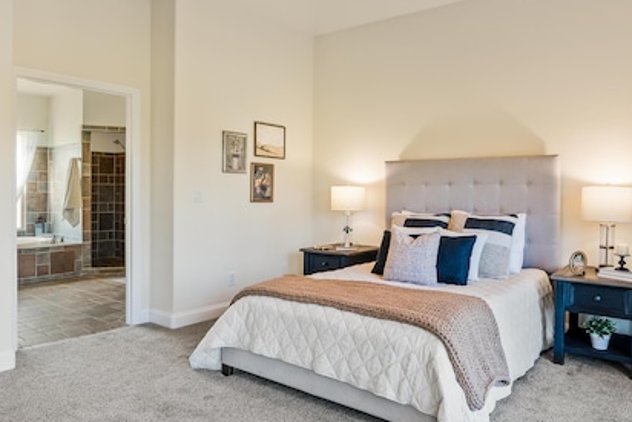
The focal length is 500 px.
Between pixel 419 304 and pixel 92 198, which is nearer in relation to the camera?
pixel 419 304

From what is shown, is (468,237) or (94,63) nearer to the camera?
(468,237)

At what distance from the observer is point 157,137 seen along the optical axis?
15.4 feet

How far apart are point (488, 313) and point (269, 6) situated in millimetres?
3850

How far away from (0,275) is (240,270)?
6.73 ft

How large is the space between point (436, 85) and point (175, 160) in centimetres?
255

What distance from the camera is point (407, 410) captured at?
2446mm

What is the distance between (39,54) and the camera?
4094 mm

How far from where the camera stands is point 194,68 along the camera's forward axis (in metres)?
4.66

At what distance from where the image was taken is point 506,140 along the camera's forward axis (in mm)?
4313

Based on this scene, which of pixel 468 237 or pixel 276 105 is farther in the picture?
pixel 276 105

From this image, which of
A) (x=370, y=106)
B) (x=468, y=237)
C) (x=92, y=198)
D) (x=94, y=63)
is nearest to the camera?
(x=468, y=237)

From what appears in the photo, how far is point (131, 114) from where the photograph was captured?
15.4 feet

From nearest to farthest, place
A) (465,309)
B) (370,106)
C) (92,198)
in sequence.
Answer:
(465,309) → (370,106) → (92,198)

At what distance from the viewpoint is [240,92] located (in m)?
5.06

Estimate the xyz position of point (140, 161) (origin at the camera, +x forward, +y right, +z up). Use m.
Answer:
(4.72, -1.59, 0.45)

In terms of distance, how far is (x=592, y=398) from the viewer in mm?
2830

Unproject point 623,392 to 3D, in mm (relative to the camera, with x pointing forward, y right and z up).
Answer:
(2901, 1903, -1120)

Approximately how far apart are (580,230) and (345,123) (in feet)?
8.85

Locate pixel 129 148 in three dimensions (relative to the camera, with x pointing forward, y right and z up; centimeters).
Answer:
(471, -168, 58)

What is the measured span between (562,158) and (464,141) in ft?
3.03

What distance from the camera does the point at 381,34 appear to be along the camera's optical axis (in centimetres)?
518

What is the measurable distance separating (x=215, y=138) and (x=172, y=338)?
186 centimetres
